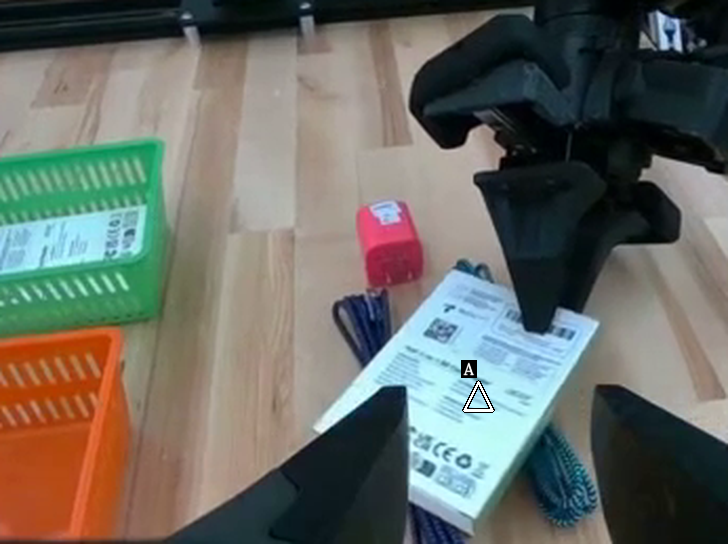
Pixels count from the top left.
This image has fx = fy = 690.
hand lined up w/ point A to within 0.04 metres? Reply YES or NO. NO
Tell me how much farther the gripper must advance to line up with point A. 0.172 metres
